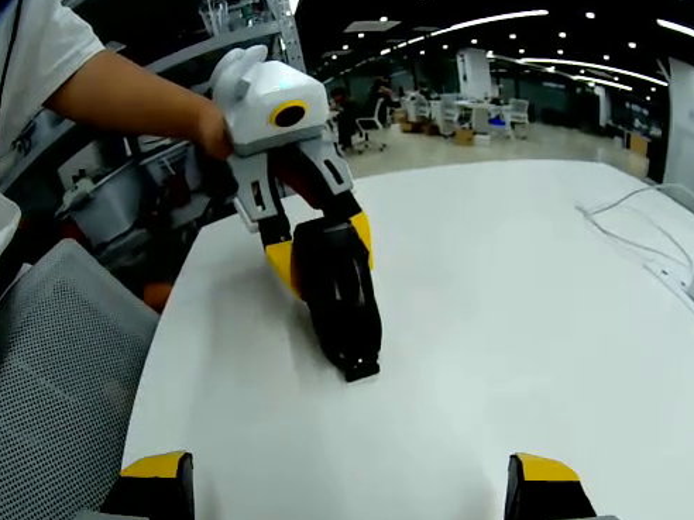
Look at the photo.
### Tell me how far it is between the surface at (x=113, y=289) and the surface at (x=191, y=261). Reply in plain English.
The real-world distance between the surface at (x=113, y=289) and the surface at (x=191, y=261) is approximately 140 mm.

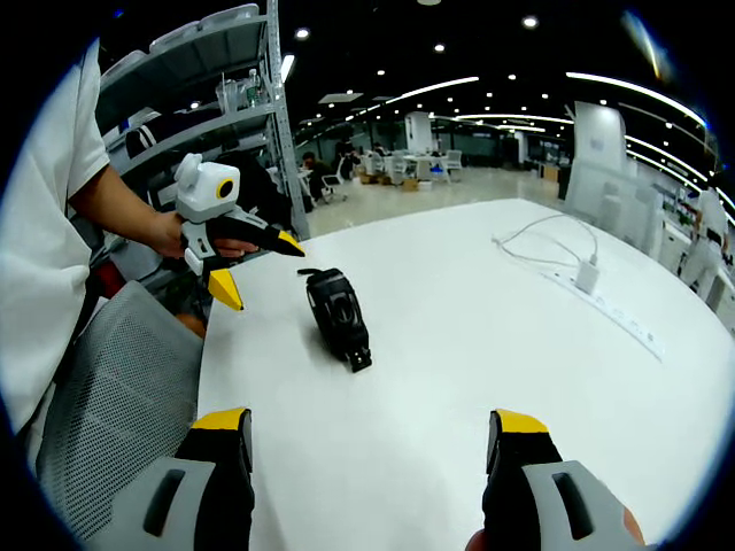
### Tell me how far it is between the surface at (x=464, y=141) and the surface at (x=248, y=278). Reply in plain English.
The real-world distance between the surface at (x=464, y=141) and the surface at (x=248, y=278) is approximately 6088 mm.

